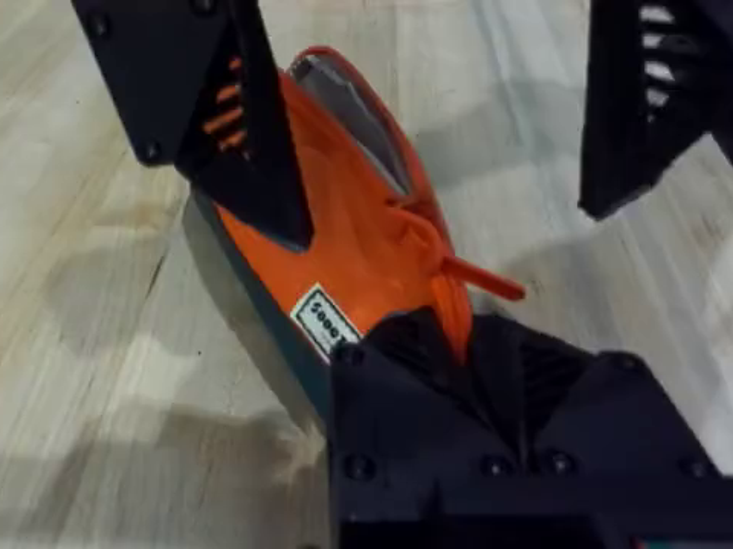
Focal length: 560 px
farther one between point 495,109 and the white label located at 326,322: point 495,109
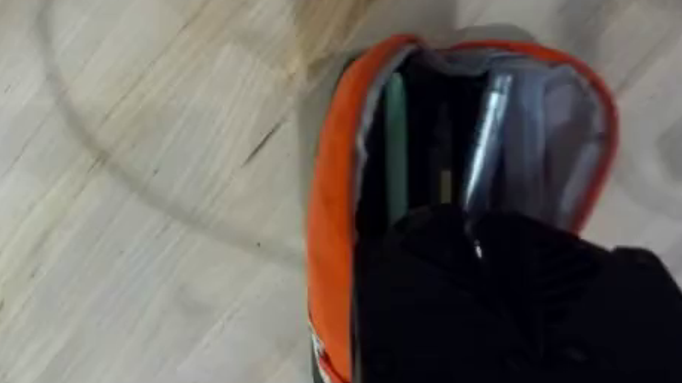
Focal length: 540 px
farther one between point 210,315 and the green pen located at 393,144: point 210,315
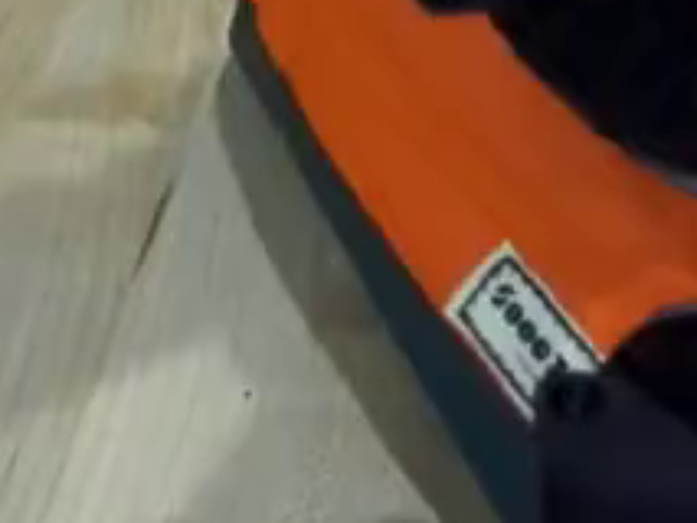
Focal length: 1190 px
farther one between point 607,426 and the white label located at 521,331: the white label located at 521,331
